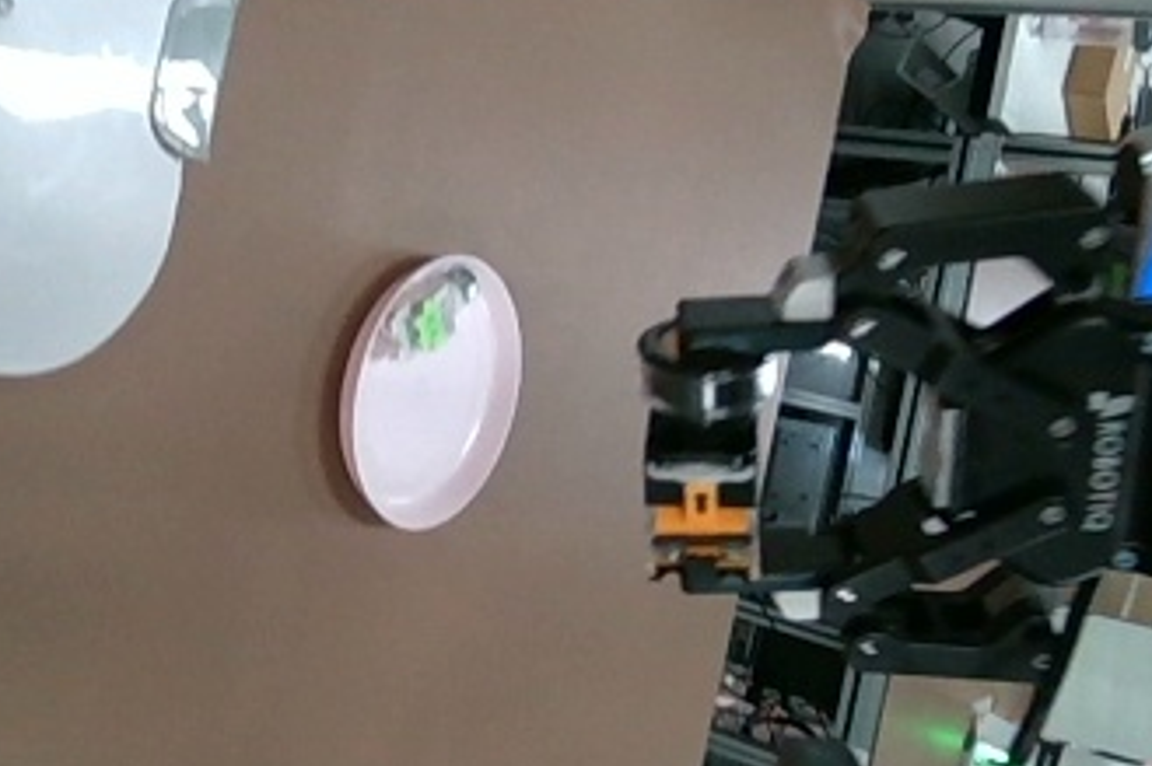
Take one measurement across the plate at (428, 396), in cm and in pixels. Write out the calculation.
True span ≈ 17.9 cm
Edge pixels: (396, 526), (463, 258)
Span in pixels = sqrt((463 - 396)^2 + (526 - 258)^2) = 276 px
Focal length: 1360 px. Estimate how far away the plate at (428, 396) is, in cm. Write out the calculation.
Depth = focal length * true span / span in pixels = 1360 * 17.9 / 276 = 88.2 cm
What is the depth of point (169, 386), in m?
0.711
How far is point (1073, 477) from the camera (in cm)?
34.3
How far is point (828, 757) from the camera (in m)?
0.140
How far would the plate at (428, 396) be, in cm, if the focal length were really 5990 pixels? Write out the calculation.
Depth = focal length * true span / span in pixels = 5990 * 17.9 / 276 = 388.5 cm
